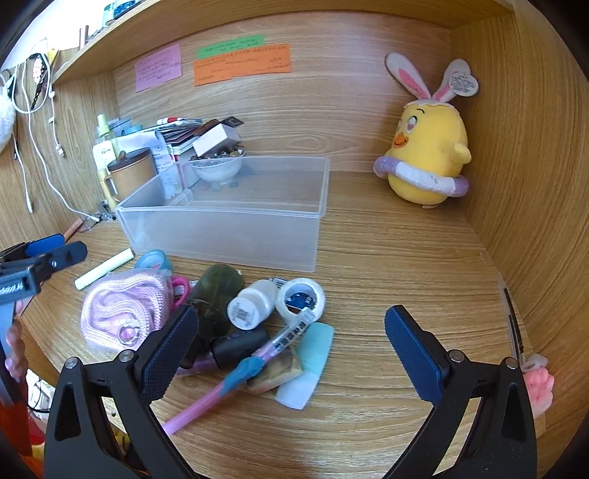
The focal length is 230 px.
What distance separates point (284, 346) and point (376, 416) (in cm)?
8.7

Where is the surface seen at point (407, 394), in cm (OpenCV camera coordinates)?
(8.8, 11.1, 12.7)

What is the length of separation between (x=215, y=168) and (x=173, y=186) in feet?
0.261

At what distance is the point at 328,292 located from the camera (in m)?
0.215

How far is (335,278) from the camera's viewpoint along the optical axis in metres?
0.229

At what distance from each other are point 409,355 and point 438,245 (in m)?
0.235

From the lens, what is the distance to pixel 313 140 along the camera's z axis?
42.2 centimetres

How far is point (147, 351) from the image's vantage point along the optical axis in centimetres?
6.6

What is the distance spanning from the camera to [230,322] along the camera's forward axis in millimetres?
166

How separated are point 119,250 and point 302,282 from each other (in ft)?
0.971

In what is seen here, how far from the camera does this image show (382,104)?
34.8 centimetres

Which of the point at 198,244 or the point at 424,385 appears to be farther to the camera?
the point at 198,244

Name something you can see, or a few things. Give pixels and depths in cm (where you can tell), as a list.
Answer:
- clear bin [228,224]
- plush chick [427,154]: 25.5 cm
- tabletop [386,265]: 23.7 cm

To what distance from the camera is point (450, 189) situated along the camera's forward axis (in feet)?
0.790

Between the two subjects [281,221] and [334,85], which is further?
[334,85]

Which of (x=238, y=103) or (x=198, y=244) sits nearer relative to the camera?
(x=198, y=244)

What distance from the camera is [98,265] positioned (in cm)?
26.0

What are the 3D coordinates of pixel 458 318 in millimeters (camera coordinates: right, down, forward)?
(166, 71, 171)
